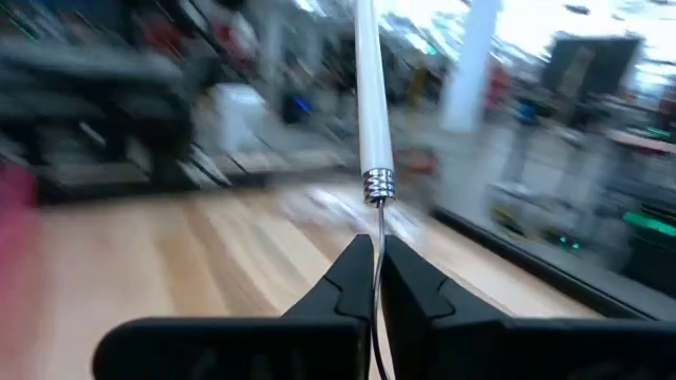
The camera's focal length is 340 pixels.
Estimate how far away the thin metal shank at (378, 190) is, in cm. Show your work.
Real size ~ 1.1 cm
Edge pixels: (378, 169), (378, 204)
Size in pixels = 204 - 169 = 35 px
Distance from the camera = focal length * real size / size in pixels = 340 * 1.1 / 35 = 10.7 cm
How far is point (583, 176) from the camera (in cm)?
262.6
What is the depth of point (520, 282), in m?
0.437
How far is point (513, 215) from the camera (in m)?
2.778
